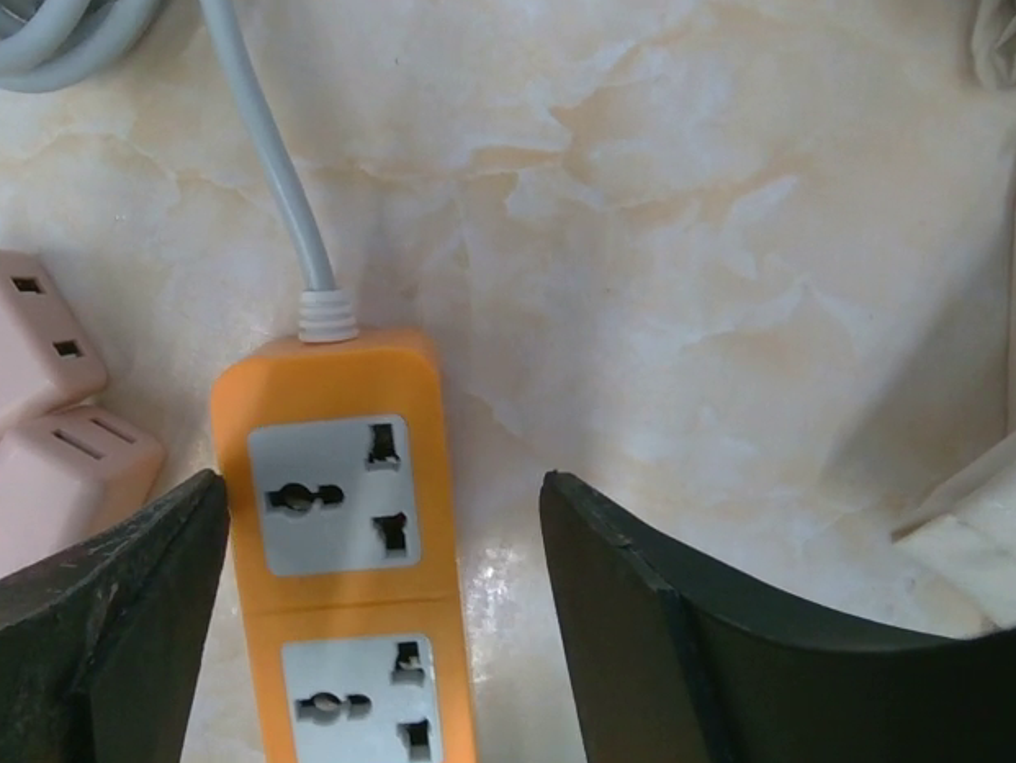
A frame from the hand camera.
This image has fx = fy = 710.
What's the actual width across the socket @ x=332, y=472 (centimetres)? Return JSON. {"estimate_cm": 3.3}
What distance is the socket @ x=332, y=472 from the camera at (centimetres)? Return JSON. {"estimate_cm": 14.9}
